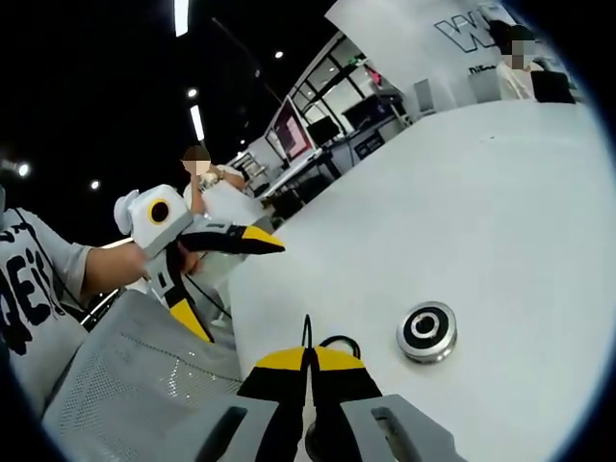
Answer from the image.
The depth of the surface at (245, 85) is 246.0 centimeters.
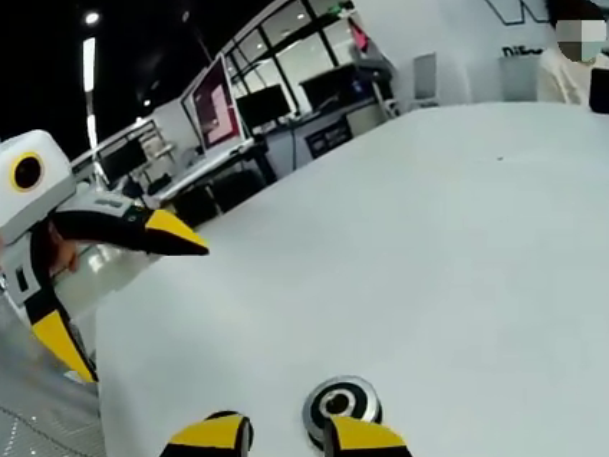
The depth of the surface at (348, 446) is 7.3 centimeters.
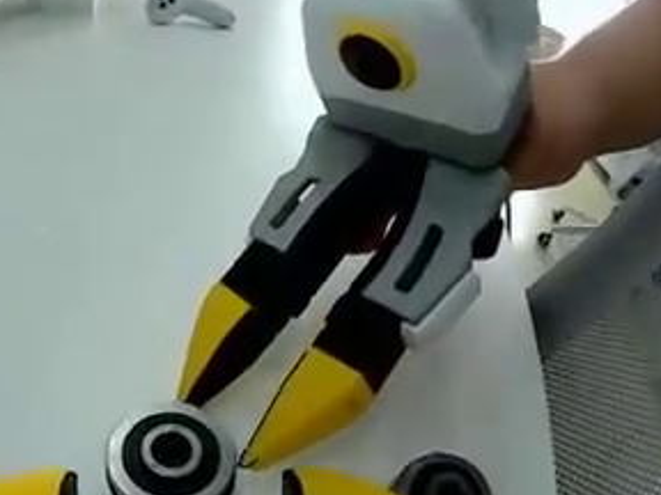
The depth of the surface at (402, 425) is 19.7 centimeters.
